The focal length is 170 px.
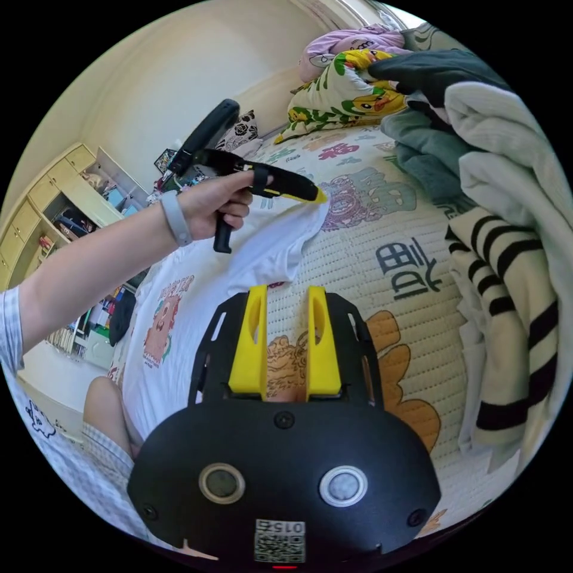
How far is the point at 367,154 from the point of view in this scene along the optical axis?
25.5cm

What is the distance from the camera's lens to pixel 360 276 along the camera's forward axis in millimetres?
144

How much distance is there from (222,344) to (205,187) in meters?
0.164

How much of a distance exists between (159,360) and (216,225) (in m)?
0.259

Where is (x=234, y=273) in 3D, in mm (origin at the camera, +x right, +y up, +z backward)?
(-77, 26, -237)

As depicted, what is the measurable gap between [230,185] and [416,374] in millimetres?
240

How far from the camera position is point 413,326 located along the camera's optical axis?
10.4 centimetres

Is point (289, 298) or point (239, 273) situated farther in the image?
point (239, 273)

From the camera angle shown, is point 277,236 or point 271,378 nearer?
point 271,378

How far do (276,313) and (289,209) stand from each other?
0.590ft

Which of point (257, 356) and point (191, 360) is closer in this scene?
point (257, 356)

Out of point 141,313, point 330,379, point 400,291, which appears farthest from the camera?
point 141,313

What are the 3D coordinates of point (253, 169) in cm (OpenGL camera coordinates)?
(-3.9, 13.9, -16.1)

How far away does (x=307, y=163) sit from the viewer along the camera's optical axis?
34.3 centimetres

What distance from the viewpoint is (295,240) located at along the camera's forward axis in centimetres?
20.3

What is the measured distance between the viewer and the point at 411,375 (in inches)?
3.51

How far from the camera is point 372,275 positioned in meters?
0.139

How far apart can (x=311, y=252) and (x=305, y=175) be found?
0.762 feet

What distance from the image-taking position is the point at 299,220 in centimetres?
22.5

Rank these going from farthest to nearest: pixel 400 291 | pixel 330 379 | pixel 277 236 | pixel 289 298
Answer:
1. pixel 277 236
2. pixel 289 298
3. pixel 400 291
4. pixel 330 379

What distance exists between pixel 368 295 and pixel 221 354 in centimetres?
12.0

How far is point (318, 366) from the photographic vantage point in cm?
6.6

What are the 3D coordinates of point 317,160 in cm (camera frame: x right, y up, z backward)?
(7.2, 31.5, -32.9)
